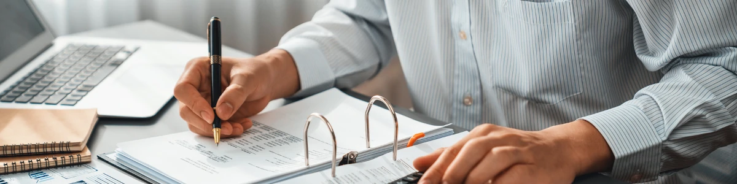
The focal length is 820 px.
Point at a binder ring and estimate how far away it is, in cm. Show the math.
Pixel: (331, 133)
Edges: (312, 113), (332, 176)
Size in pixels = sqrt((332 - 312)^2 + (176 - 113)^2) = 66 px
Actual size: about 6.0 cm
Distance from the camera = focal length * actual size / size in pixels = 820 * 6.0 / 66 = 74.5 cm
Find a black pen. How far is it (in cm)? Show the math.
Pixel: (214, 70)
Edges: (213, 17), (216, 145)
Size in pixels = sqrt((216 - 213)^2 + (145 - 17)^2) = 128 px
Actual size: about 14.0 cm
Distance from the camera = focal length * actual size / size in pixels = 820 * 14.0 / 128 = 89.7 cm
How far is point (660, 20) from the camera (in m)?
0.855
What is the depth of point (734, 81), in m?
0.807
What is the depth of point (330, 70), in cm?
104.2
